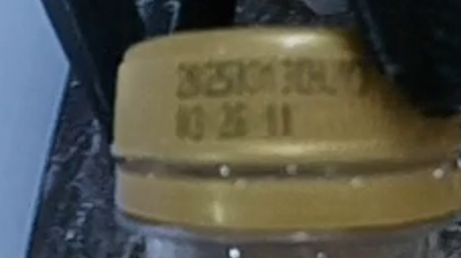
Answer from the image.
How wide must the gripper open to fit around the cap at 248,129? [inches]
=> around 0.7 inches
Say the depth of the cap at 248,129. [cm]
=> around 6.0 centimeters
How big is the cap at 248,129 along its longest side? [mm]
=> around 34 millimeters
